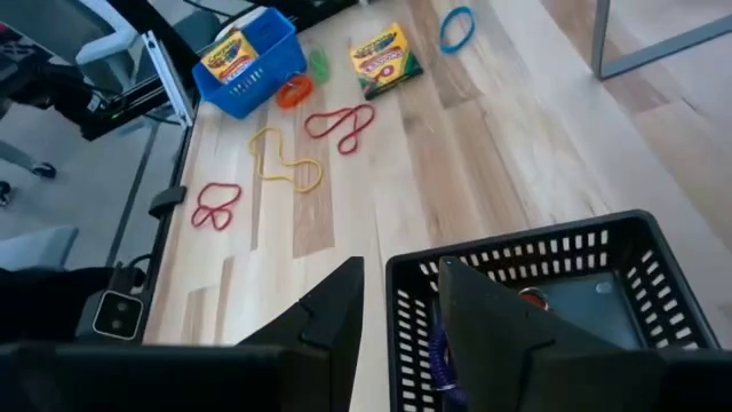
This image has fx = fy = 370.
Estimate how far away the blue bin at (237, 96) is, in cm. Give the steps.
True size ≈ 14.1 cm
Edges: (209, 100), (294, 33)
Size in the image = √((294 - 209)² + (100 - 33)²) = 108 px
Distance = focal length × true size / size in the image = 370 × 14.1 / 108 = 48.3 cm
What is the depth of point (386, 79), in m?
0.422
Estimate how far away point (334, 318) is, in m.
0.067
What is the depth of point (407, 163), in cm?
36.1
